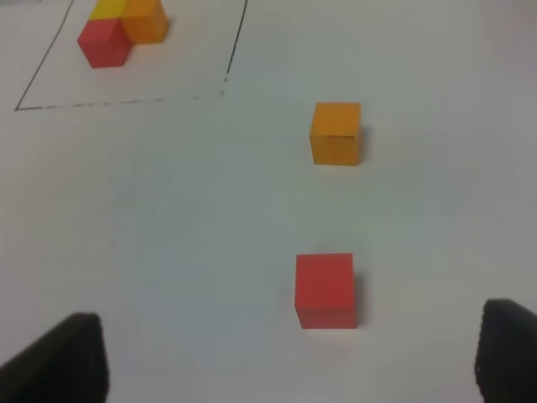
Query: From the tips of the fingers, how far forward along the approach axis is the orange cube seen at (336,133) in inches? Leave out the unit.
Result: 12.8
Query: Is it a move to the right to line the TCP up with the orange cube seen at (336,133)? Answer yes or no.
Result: yes
